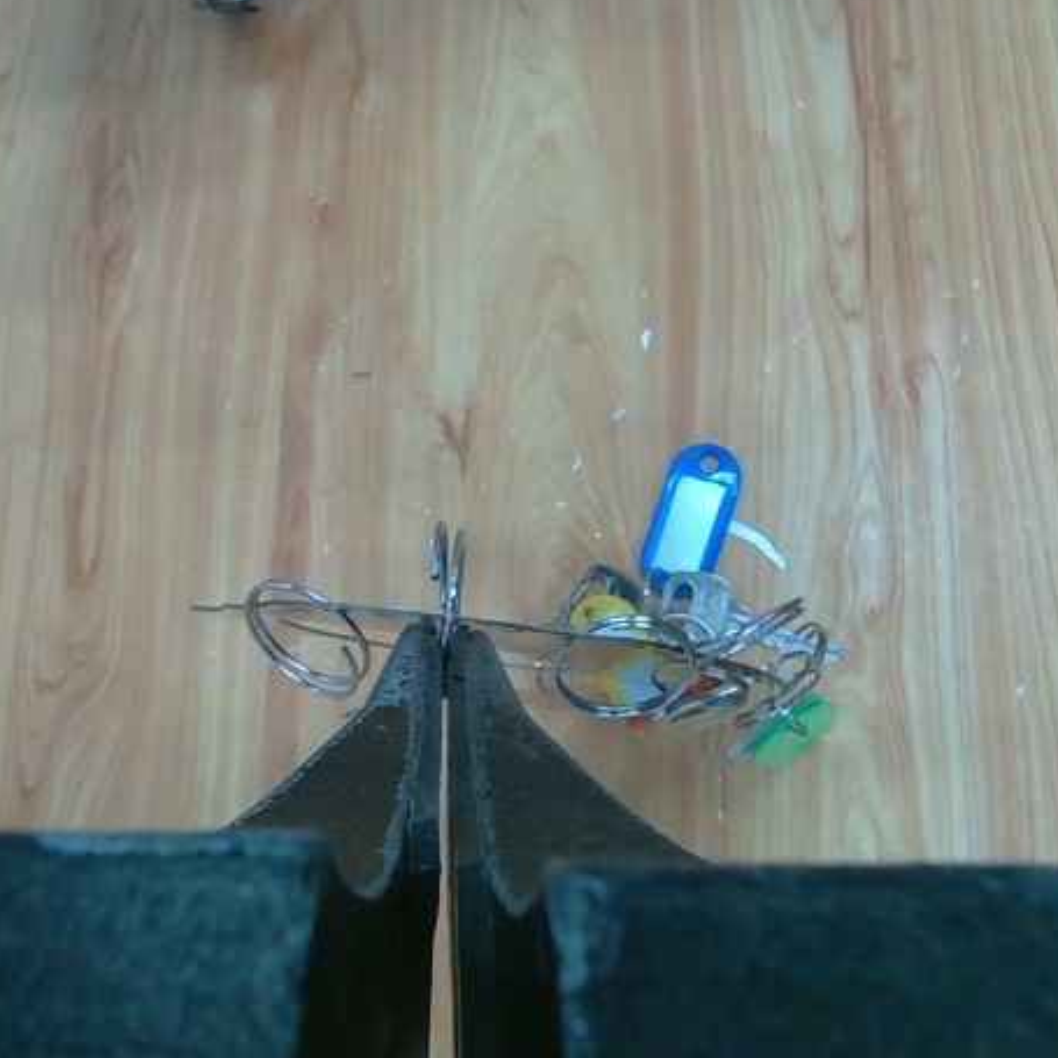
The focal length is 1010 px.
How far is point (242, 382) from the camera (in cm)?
38.3
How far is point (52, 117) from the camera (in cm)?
45.7
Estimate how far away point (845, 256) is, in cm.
30.9
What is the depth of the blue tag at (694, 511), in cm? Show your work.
Physical span ≈ 4.1 cm
Opposite edges: (674, 571), (716, 446)
Span in pixels = √((716 - 674)² + (571 - 446)²) = 132 px
Distance = focal length · physical span / span in pixels = 1010 · 4.1 / 132 = 31.4 cm
